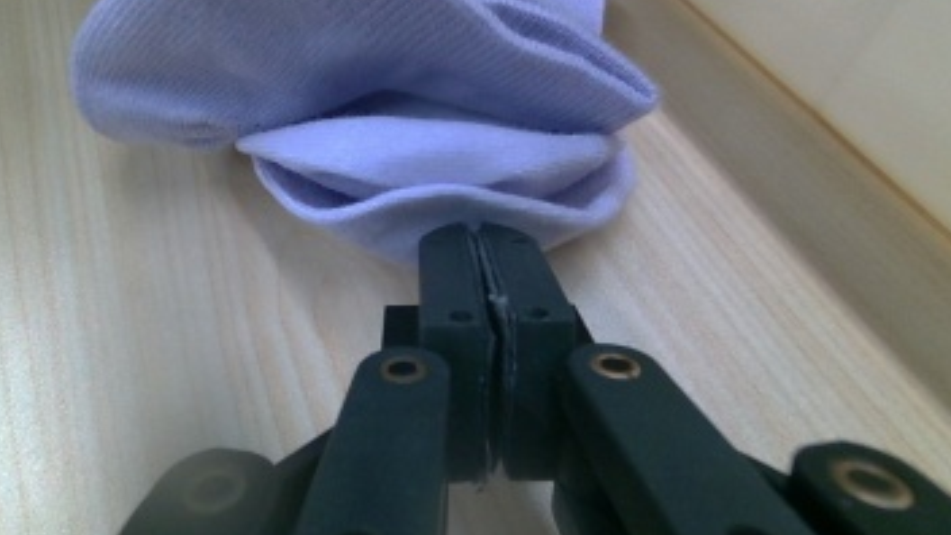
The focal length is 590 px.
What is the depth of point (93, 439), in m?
0.105
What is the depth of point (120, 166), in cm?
13.6
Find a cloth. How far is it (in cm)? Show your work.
Pixel: (379, 49)
Opposite edges: (84, 24), (614, 130)
Span in the image = √((614 - 84)² + (130 - 24)²) = 540 px
Physical span ≈ 8.2 cm
Depth = focal length × physical span / span in the image = 590 × 8.2 / 540 = 9.0 cm
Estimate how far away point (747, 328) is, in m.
0.108
